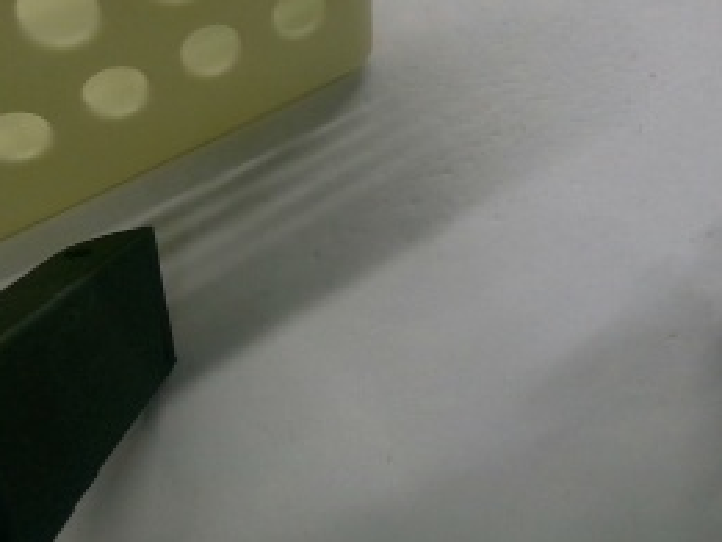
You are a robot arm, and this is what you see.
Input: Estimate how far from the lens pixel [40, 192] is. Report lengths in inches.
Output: 4.0 inches
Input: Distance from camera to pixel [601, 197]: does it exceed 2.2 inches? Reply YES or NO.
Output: YES
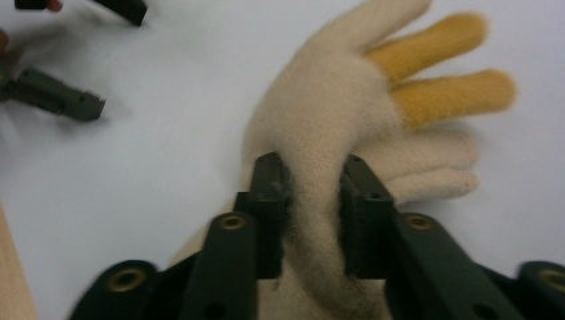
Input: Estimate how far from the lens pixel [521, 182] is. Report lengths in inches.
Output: 5.7 inches
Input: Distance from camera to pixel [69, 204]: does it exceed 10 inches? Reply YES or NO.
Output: NO
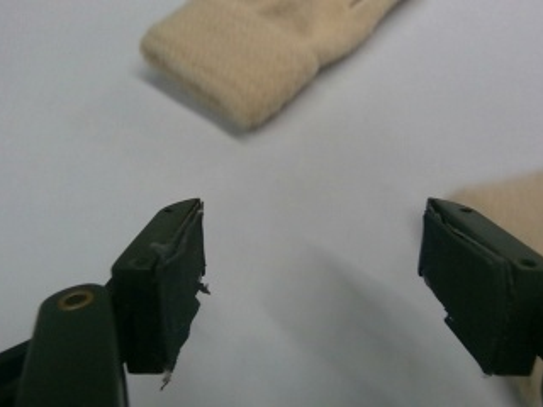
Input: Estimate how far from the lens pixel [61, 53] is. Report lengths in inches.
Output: 8.0 inches
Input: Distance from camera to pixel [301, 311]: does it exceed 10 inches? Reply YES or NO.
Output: NO
